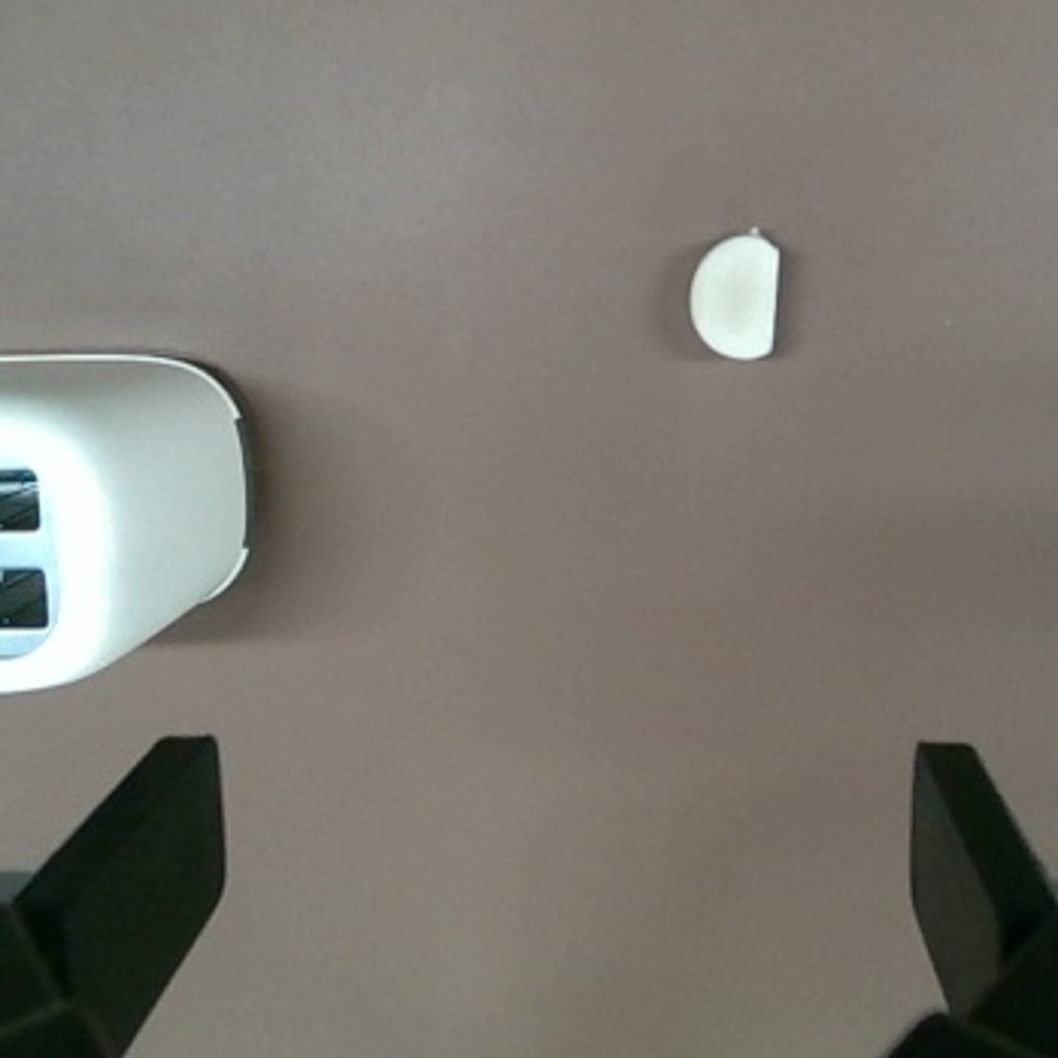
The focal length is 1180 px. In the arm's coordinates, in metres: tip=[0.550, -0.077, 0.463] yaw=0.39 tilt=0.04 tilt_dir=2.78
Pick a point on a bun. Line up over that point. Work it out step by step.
Bun: pixel (738, 298)
Going straight down, the gripper lands at: (649, 432)
Error right in the image ≈ 0.046 m
Error up in the image ≈ 0.071 m
Image right, in the arm's axes = (cos(yaw), sin(yaw)) = (cos(0.39), sin(0.39)) = (0.925, 0.380)
Image up, in the arm's axes = (-sin(yaw), cos(yaw)) = (-0.380, 0.925)
Move = error right × image right + error up × image up = 0.046 × (0.925, 0.380) + 0.071 × (-0.380, 0.925) = (0.016, 0.083) m
New position = tip + move = (0.550, -0.077) + (0.016, 0.083) = (0.566, 0.006) m
Length of the move = √(0.016² + 0.083²) = 0.085 m
Already lined up (within 0.02 m)? 0.085 ≥ 0.02, so no
